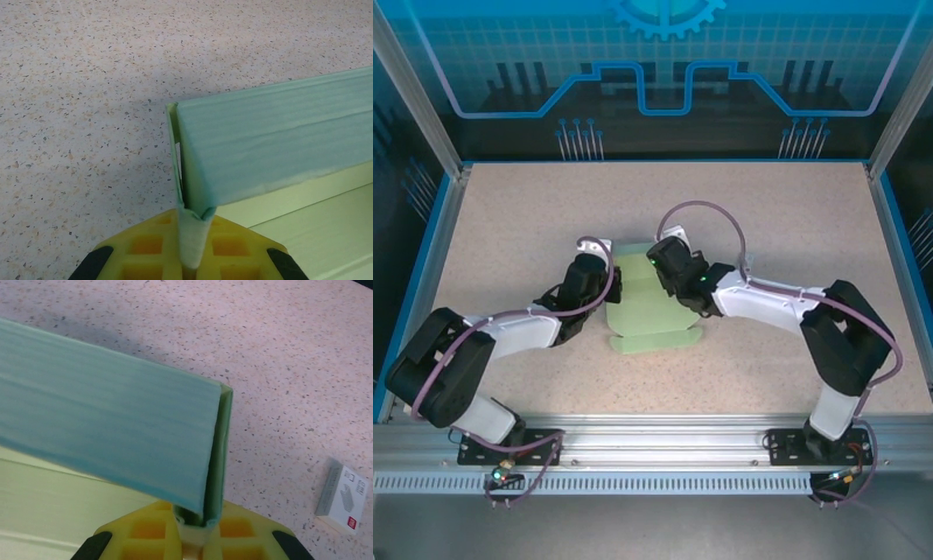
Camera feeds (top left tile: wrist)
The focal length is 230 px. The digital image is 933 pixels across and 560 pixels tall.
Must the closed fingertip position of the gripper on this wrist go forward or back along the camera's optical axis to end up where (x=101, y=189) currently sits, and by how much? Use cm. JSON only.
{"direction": "forward", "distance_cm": 8.5}

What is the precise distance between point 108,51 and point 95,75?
4.0cm

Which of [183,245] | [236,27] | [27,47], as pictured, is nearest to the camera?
[183,245]

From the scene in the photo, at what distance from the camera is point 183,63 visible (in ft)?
0.861

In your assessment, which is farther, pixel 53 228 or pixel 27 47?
pixel 27 47

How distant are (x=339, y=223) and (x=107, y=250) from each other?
173mm

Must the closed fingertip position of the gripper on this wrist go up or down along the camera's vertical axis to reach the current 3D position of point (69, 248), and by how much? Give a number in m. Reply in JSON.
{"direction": "down", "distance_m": 0.041}

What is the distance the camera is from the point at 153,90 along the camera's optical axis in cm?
23.6

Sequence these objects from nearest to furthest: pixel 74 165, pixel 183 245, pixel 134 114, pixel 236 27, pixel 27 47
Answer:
pixel 183 245
pixel 74 165
pixel 134 114
pixel 27 47
pixel 236 27

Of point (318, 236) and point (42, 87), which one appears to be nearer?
point (318, 236)

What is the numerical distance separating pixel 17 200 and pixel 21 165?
0.096ft

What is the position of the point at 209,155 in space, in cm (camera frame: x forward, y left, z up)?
(5.7, -0.6, -0.4)

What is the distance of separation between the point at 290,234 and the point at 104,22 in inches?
12.01

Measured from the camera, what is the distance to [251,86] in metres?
0.256

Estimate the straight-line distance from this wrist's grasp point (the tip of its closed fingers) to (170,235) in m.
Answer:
0.025

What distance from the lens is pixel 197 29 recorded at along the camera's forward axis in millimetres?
298

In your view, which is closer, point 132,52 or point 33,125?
point 33,125

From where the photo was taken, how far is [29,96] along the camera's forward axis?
213 mm

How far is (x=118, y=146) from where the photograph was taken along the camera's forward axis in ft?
0.652

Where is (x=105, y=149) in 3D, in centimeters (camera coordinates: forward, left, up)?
(19.6, 7.0, -0.9)

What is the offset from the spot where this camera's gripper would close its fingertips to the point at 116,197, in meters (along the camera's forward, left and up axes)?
(0.083, 0.055, -0.011)

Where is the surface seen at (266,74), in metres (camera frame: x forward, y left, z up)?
(0.270, -0.095, 0.079)

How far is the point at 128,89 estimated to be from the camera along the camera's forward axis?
0.232 metres

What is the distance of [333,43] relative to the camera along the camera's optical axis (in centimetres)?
32.2

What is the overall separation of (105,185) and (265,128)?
150mm

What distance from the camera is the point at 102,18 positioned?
28.7 cm
